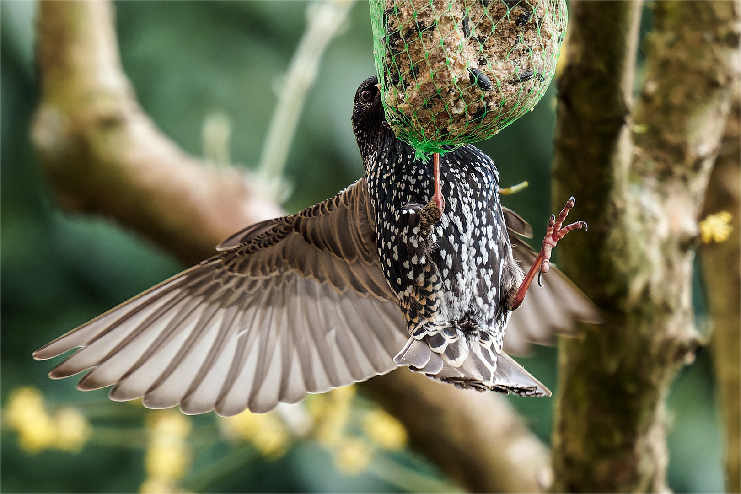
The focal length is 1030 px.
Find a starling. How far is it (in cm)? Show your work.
Location: (340, 295)
Edges: (51, 375), (558, 228)
Size in pixels = sqrt((558 - 51)**2 + (375 - 228)**2) = 528 px
True size ~ 18.5 cm
Depth = focal length * true size / size in pixels = 1030 * 18.5 / 528 = 36.1 cm
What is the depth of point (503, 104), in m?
0.271
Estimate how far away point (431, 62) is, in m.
0.266
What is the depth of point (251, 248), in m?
0.373
